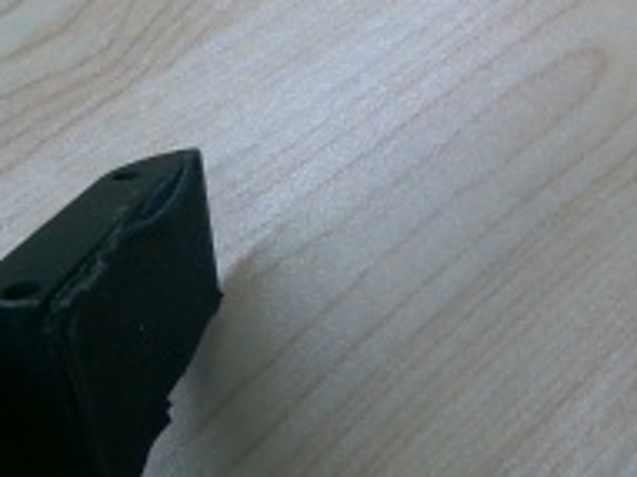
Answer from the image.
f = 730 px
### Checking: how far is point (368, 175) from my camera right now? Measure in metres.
0.110 m

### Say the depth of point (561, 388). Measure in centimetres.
9.3 cm

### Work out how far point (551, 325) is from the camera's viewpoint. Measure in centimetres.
9.7 cm

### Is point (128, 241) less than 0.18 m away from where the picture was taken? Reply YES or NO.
YES

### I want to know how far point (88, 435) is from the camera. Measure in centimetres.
6.9 cm

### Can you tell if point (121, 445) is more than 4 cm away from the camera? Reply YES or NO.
YES

